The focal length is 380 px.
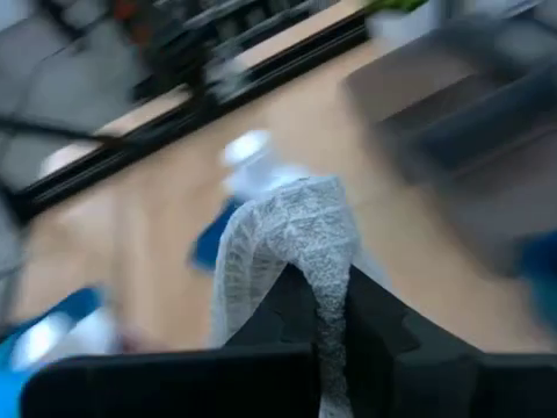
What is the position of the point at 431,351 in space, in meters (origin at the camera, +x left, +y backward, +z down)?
(-0.024, -0.057, 0.022)

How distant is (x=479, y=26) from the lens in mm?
423

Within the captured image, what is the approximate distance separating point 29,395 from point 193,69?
23.89 inches

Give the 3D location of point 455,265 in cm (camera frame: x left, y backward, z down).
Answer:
(-16.2, -33.6, 5.1)

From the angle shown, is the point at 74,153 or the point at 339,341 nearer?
the point at 339,341

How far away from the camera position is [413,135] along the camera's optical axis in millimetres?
343

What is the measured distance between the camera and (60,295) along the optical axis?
0.509 metres

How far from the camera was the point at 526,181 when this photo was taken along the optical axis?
35.6 centimetres

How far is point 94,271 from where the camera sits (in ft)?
1.687

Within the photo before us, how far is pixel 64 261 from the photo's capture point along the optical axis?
1.809 feet

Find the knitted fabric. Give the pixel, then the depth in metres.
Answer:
[289,251], 0.089 metres

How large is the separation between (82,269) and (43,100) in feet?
10.649

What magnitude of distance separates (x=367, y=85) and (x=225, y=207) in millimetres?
232

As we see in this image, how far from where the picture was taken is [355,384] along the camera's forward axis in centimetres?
7.7

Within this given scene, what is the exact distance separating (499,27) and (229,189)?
0.375 metres

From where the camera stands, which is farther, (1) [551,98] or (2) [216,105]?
(2) [216,105]

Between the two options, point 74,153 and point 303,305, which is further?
point 74,153

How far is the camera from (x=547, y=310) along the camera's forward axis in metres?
0.257
